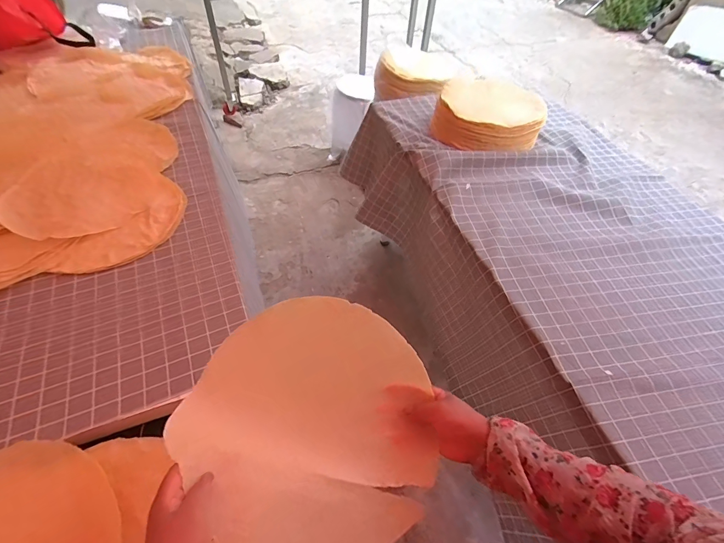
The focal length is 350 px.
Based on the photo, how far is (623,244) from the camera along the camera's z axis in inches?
36.74

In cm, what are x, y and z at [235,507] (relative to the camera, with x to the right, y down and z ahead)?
(-13.8, 25.7, 38.1)

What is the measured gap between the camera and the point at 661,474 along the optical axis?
0.602 meters

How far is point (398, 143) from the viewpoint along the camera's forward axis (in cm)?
124.0

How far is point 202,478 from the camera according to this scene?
1.254 feet

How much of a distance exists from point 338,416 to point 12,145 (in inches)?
50.10

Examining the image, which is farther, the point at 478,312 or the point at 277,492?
the point at 478,312

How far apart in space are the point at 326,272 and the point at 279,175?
2.818ft

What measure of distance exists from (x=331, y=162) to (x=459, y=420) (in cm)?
217.2

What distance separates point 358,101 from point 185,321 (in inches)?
69.69

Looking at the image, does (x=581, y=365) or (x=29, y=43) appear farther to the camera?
(x=29, y=43)

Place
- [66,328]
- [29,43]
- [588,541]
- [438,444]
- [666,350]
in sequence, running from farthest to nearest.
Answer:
[29,43] > [666,350] > [66,328] > [438,444] > [588,541]

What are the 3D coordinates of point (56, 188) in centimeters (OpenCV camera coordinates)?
(-79.9, -21.7, 91.2)

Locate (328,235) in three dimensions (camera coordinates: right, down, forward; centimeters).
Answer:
(-18.5, -20.0, 194.4)

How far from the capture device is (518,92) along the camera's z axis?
4.078ft

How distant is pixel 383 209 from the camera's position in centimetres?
133.1

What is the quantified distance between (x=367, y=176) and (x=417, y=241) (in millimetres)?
501

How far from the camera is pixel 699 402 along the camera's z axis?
2.260 ft

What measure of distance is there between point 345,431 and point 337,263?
4.405 feet

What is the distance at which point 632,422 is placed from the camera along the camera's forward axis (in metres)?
0.655

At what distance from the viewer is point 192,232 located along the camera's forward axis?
0.860 m

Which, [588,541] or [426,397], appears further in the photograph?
[426,397]

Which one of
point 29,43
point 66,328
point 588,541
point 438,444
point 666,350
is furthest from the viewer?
point 29,43
